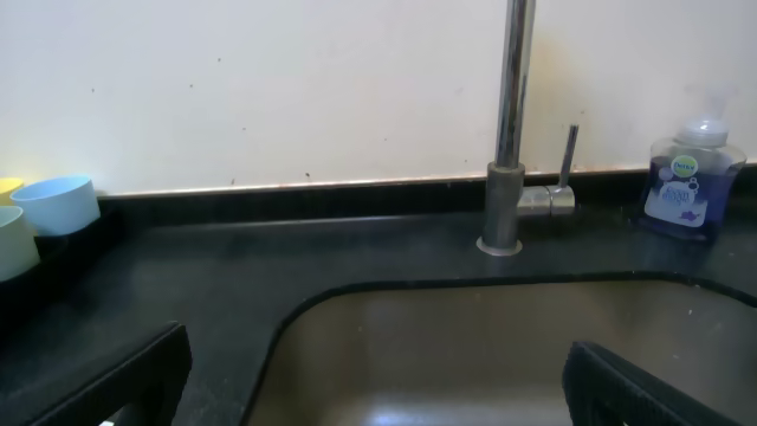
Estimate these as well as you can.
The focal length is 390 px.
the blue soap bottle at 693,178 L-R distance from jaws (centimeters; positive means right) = 27.5
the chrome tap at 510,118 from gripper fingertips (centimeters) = 30.9
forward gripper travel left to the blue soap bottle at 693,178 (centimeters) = 26.6
